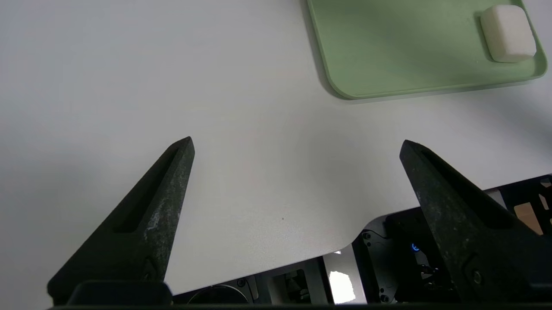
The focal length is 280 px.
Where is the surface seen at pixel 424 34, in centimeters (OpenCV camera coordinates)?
(21.8, -17.9, 40.2)

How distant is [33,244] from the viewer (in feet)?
0.79

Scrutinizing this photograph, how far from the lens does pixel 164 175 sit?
0.315ft

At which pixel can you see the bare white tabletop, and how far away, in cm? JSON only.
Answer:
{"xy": [258, 107], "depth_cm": 31.8}

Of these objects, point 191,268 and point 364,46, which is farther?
point 364,46

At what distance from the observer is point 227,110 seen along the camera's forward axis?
0.31 meters

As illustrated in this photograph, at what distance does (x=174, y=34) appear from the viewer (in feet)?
1.04

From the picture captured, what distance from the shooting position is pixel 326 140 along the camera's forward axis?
32.7cm

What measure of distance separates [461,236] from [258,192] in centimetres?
22.4

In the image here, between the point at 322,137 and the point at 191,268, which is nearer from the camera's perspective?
the point at 191,268

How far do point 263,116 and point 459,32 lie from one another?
0.34m

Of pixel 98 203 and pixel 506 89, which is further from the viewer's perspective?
pixel 506 89

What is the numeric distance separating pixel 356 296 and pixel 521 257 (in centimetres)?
36.3

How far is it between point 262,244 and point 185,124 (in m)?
0.15

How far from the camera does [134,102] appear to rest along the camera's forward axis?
289 mm

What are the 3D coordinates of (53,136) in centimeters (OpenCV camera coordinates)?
(-21.3, -1.9, 26.4)

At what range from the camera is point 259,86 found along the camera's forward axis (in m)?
0.33

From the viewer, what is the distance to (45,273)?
0.779 ft
